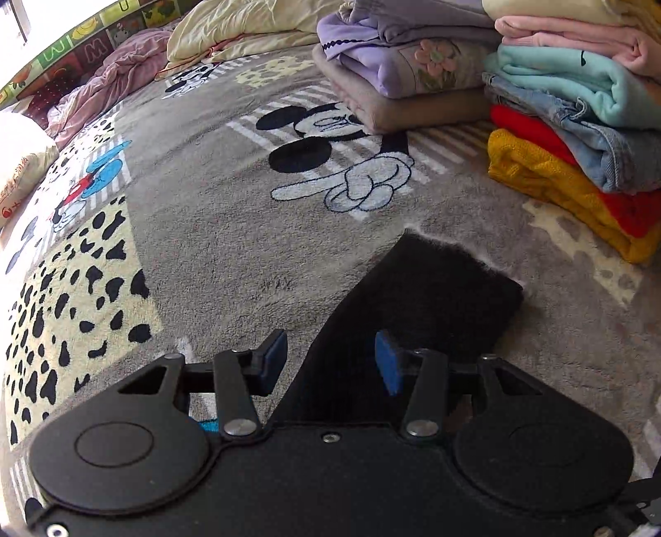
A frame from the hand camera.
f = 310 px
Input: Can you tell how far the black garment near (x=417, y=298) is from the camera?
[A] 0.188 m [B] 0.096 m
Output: A
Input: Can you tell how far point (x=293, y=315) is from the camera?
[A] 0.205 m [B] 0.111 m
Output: A
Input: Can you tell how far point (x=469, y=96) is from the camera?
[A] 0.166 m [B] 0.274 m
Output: B
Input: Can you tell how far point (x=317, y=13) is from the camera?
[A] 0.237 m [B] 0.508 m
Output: B
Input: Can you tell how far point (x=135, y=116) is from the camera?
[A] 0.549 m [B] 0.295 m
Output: A
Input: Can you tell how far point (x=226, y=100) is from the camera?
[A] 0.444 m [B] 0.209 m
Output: A
